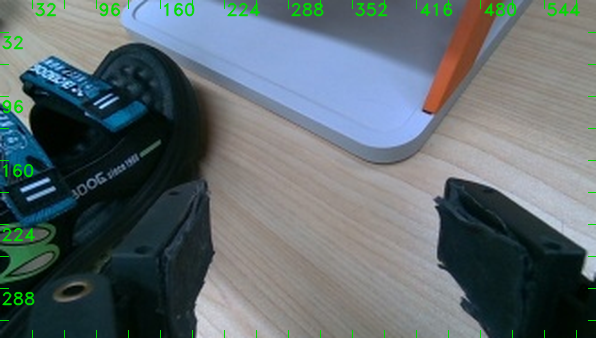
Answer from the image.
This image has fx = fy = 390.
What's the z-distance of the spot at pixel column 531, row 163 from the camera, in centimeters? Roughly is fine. ~18 centimetres.
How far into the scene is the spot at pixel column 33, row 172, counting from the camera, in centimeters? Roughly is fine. ~14 centimetres.
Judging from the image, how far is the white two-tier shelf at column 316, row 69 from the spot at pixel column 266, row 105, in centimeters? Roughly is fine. ~3 centimetres.
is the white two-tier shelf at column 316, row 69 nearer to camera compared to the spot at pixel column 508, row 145 No.
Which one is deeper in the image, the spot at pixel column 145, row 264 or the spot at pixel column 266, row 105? The spot at pixel column 266, row 105.
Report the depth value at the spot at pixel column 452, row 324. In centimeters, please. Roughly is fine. ~15 centimetres.
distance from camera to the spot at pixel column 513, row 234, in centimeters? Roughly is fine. ~8 centimetres.
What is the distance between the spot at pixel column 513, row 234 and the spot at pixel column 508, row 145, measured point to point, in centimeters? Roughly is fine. ~13 centimetres.
